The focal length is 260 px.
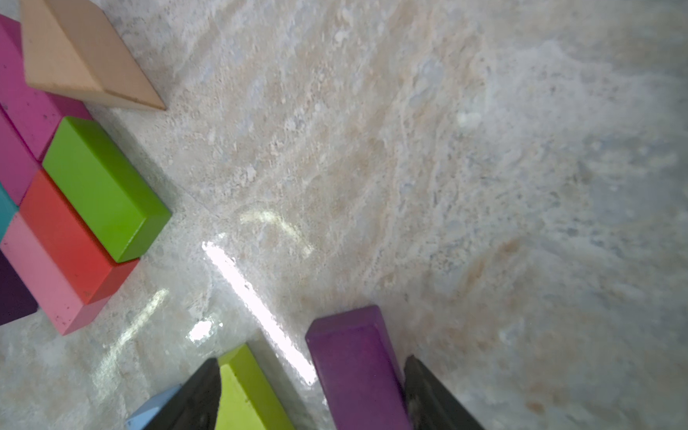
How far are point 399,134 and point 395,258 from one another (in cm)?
4.3

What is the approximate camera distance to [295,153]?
0.106m

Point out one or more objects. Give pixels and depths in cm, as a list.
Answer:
- purple block [360, 386]: 9.5 cm
- lime block [250, 401]: 10.6 cm

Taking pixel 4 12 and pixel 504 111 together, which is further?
pixel 4 12

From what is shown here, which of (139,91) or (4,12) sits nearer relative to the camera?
(139,91)

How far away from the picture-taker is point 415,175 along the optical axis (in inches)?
3.92

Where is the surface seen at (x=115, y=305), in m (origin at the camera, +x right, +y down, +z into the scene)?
(-0.127, 0.047, 0.131)

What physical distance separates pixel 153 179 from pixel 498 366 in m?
0.164

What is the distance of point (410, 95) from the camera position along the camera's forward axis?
9.7 cm

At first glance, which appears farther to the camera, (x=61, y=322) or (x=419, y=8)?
(x=61, y=322)

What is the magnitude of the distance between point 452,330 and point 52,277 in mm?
191

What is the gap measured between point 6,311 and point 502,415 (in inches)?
10.04

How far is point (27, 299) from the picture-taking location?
0.450 feet

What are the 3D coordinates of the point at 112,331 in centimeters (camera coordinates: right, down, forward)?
(-13.2, 6.2, 13.4)

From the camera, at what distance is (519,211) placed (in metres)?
0.096

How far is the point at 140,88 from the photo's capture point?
0.104 m

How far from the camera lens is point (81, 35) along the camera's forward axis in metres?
0.090

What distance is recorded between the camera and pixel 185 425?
0.209ft
